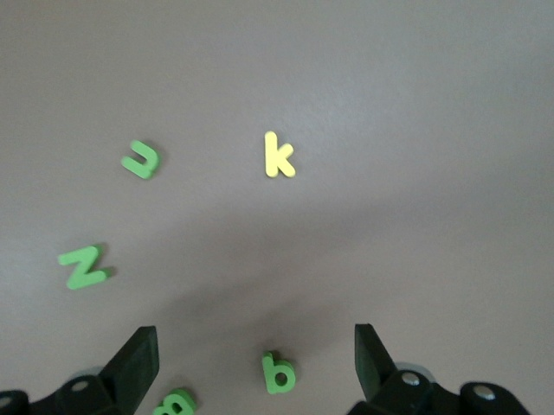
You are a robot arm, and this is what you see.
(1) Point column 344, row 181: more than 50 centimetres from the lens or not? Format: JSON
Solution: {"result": false}
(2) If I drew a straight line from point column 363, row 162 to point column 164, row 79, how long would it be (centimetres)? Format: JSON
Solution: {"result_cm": 16.8}
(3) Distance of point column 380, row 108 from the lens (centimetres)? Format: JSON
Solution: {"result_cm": 25.8}
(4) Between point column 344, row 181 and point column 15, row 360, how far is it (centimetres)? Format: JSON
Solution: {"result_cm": 30.5}
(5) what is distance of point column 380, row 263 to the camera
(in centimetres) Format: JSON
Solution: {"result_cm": 26.8}
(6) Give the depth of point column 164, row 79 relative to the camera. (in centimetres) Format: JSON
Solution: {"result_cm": 25.7}
